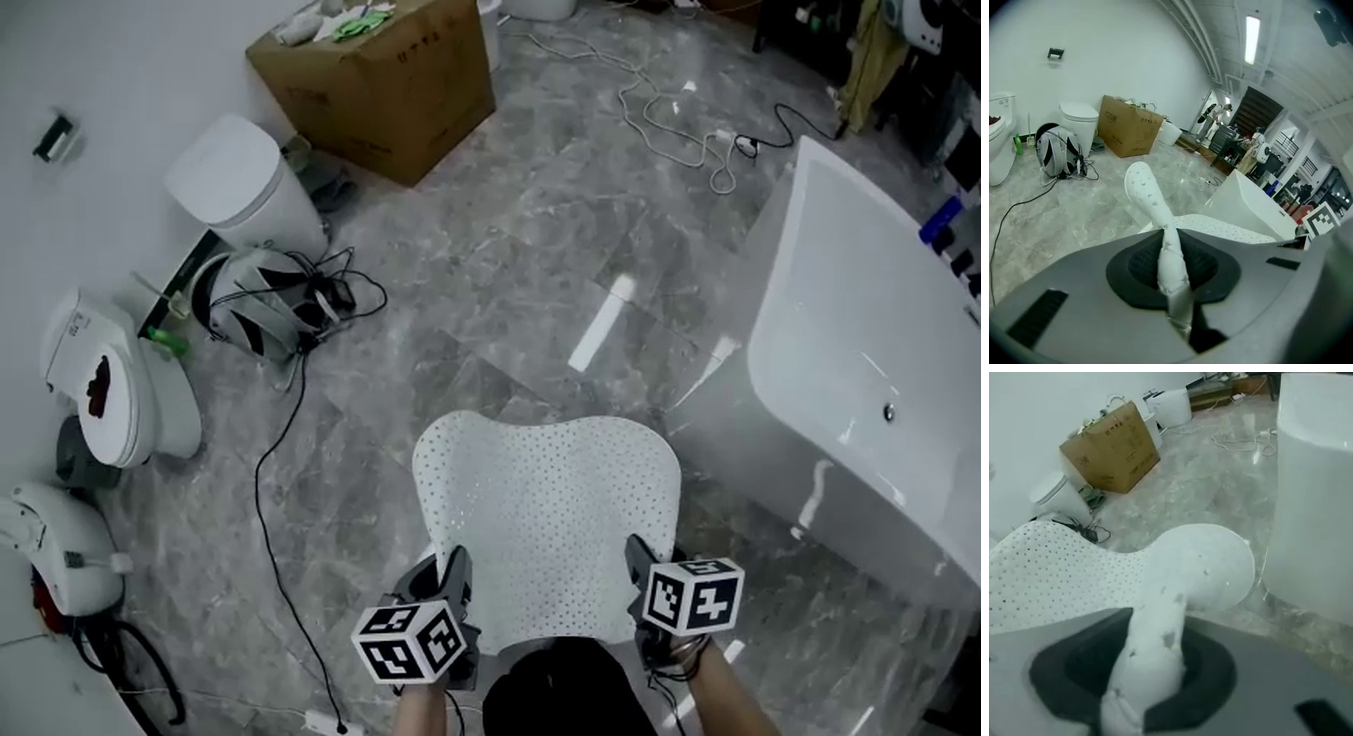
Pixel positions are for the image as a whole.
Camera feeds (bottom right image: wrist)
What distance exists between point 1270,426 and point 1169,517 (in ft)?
4.459

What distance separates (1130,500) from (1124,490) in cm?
16.9

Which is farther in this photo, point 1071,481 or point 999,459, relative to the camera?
point 1071,481

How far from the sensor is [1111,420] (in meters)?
0.950

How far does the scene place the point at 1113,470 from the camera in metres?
1.170

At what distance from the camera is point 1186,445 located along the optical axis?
1.489 meters

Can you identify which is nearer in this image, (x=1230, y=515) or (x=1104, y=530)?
(x=1230, y=515)

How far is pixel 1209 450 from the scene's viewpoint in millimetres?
1288

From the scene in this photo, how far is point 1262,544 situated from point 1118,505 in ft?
3.679

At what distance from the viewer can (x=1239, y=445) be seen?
3.808ft

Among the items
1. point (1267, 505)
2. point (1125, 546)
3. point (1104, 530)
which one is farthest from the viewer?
point (1104, 530)

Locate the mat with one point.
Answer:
(1142, 672)

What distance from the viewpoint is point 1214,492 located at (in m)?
0.989

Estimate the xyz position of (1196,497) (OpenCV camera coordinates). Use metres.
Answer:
(0.172, -0.362, 1.022)

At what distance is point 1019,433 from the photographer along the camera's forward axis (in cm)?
90.8

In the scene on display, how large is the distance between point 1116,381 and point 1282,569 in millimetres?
2680

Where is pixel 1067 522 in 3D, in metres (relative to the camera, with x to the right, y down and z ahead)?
(-0.763, -0.222, 1.028)

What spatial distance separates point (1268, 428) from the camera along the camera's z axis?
1163mm
